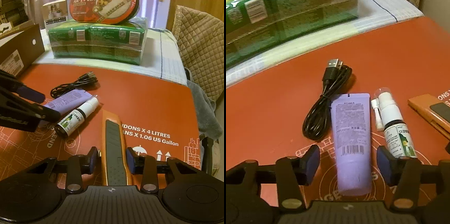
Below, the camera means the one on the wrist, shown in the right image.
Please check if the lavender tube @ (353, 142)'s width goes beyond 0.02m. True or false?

True

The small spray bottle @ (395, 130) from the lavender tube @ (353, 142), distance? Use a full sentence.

The segment joining the small spray bottle @ (395, 130) and the lavender tube @ (353, 142) has a length of 0.04m.

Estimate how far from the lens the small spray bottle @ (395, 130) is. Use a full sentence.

The camera sees the small spray bottle @ (395, 130) at a depth of 0.17m.

